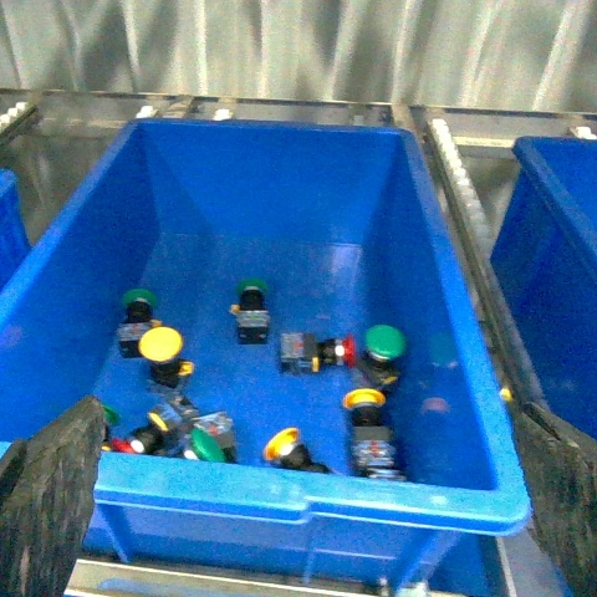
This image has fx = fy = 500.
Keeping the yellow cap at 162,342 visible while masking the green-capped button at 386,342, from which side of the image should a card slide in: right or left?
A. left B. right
B.
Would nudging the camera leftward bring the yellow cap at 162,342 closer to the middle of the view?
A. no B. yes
B.
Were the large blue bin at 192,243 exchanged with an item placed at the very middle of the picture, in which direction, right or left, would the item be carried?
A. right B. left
B.
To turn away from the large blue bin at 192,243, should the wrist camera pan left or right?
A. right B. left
A.
